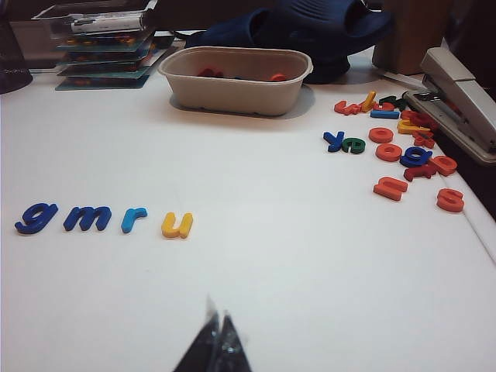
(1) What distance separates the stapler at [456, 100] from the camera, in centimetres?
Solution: 36.6
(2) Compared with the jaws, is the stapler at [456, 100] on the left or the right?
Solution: right
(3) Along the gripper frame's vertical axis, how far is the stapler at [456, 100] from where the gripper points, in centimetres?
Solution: down: 3.5
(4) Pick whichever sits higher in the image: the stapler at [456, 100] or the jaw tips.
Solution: the stapler at [456, 100]
